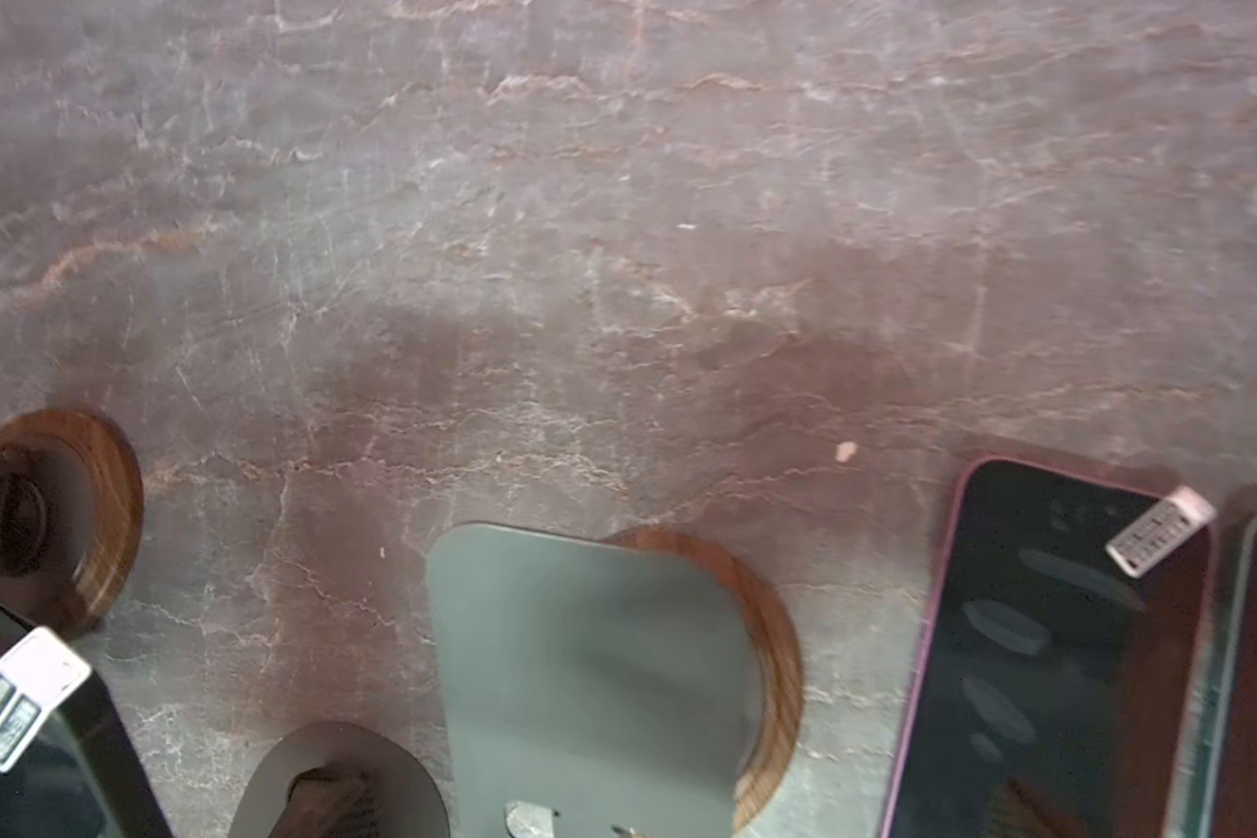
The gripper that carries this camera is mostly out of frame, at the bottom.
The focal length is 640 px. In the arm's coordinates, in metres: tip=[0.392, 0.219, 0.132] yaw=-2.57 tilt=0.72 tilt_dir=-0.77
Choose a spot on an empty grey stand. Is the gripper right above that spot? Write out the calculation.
Empty grey stand: pixel (591, 711)
Where the gripper would land: (700, 766)
Error right in the picture ≈ -0.022 m
Error up in the picture ≈ 0.009 m
Picture right, in the arm's axes = (cos(yaw), sin(yaw)) = (cos(-2.57), sin(-2.57)) = (-0.841, -0.541)
Picture up, in the arm's axes = (-sin(yaw), cos(yaw)) = (0.541, -0.841)
Move = error right * picture right + error up * picture up = -0.022 * (-0.841, -0.541) + 0.009 * (0.541, -0.841) = (0.023, 0.004) m
Goal = tip + move = (0.392, 0.219) + (0.023, 0.004) = (0.415, 0.223) m
Distance to move = sqrt(0.023^2 + 0.004^2) = 0.023 m
Lined up (within 0.02 m)? 0.023 >= 0.02, so no
